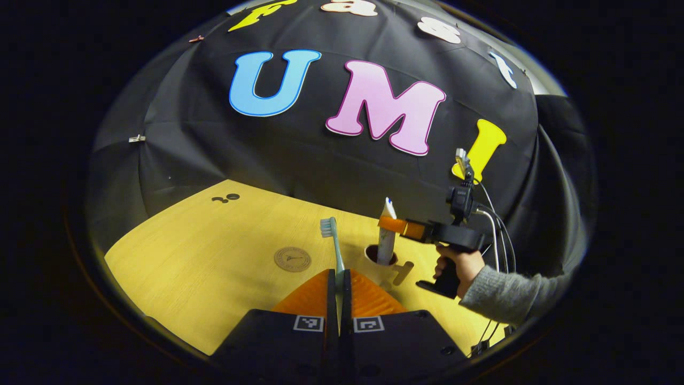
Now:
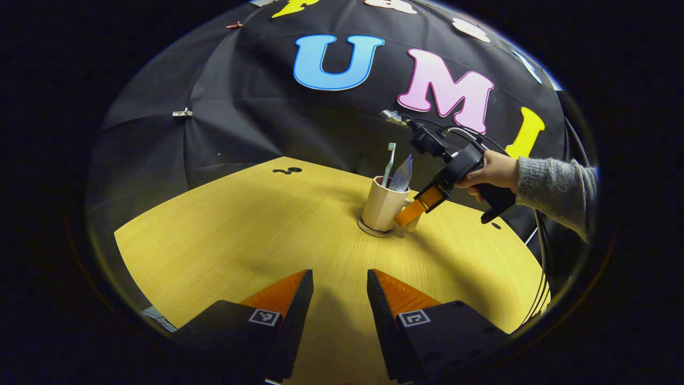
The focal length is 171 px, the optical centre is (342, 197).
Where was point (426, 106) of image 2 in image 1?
[357, 128]
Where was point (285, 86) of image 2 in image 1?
[223, 110]
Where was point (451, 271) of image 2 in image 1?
hidden
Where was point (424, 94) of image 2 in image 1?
[355, 115]
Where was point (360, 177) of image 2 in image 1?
[295, 202]
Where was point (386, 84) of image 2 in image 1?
[317, 105]
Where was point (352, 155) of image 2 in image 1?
[285, 179]
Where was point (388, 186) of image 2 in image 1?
moved
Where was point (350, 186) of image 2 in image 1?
[282, 214]
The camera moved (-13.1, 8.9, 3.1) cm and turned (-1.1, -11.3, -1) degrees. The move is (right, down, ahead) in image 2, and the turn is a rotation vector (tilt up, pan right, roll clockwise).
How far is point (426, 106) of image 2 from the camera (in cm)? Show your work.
Same point in image 1: (357, 128)
Lens distortion: too large to triangulate
Depth by eye: about 45.4 cm
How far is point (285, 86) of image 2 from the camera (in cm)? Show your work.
Same point in image 1: (223, 110)
Lens distortion: too large to triangulate
Depth by eye: about 50.0 cm
